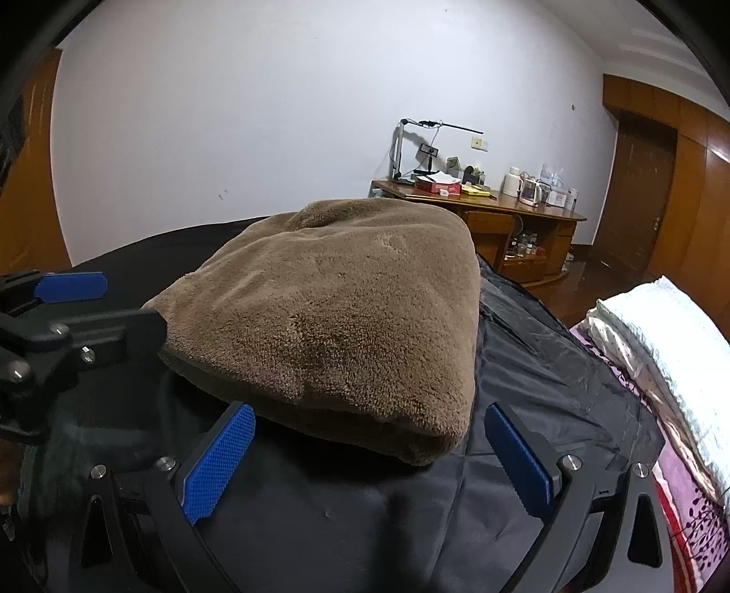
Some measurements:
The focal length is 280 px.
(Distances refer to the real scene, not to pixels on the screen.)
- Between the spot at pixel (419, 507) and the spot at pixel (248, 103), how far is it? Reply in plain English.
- Around 164.4cm, point to point.
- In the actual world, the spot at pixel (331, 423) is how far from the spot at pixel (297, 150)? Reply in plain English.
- That's roughly 154.3cm.
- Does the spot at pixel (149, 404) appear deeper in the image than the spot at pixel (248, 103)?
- No.
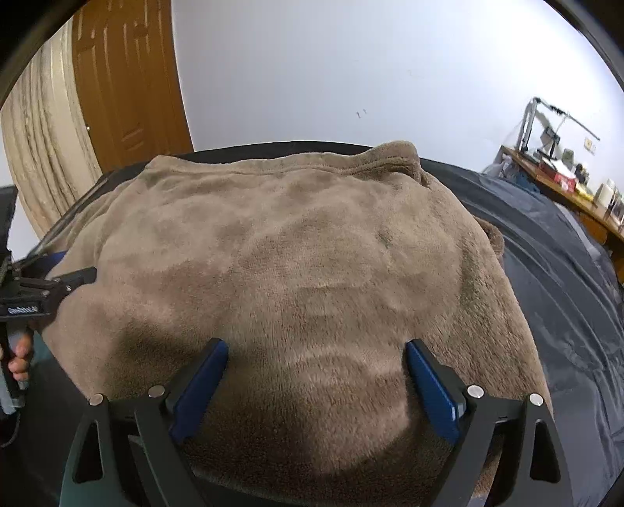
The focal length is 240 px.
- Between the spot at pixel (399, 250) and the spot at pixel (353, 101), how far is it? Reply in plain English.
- Around 132.1cm, point to point.
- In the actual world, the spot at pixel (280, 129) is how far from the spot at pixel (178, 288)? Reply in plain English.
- That's roughly 146.5cm.
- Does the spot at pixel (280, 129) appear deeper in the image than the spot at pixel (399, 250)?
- Yes.
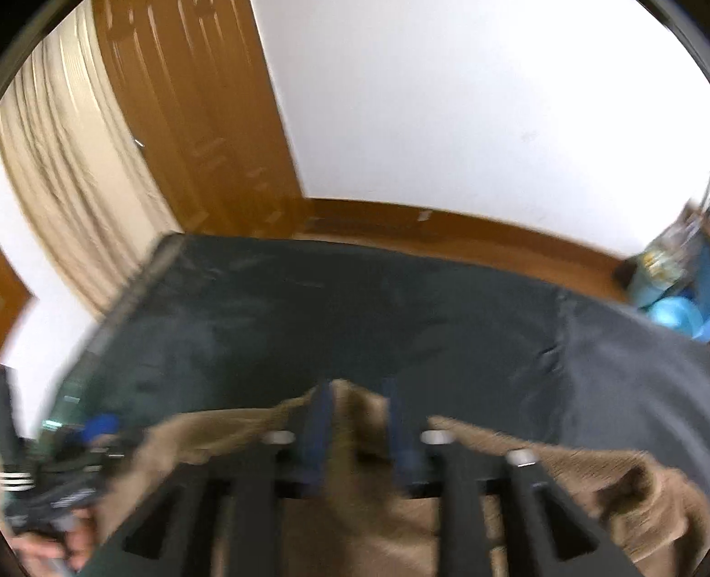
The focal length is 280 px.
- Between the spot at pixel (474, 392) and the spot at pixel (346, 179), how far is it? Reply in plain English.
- Around 140.6cm, point to point.
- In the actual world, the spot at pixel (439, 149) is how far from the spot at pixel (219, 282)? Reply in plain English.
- That's roughly 111.0cm.
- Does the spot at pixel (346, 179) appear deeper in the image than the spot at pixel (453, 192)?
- Yes.
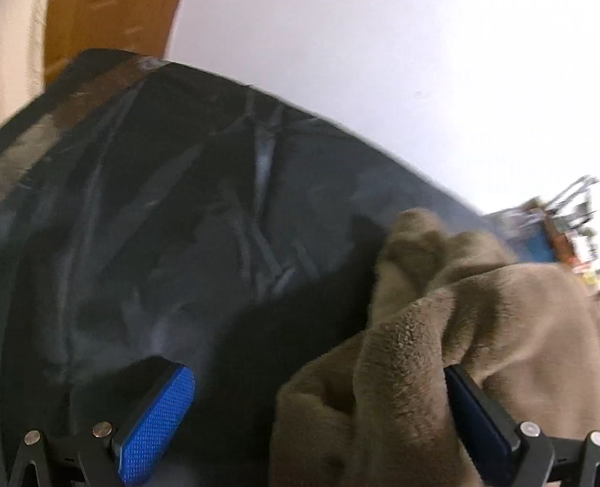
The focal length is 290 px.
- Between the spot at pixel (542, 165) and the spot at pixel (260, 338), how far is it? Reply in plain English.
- Around 167.7cm, point to point.
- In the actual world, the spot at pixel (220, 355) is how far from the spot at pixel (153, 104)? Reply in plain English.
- That's roughly 18.6cm.
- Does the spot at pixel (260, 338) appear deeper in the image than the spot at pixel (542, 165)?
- No.
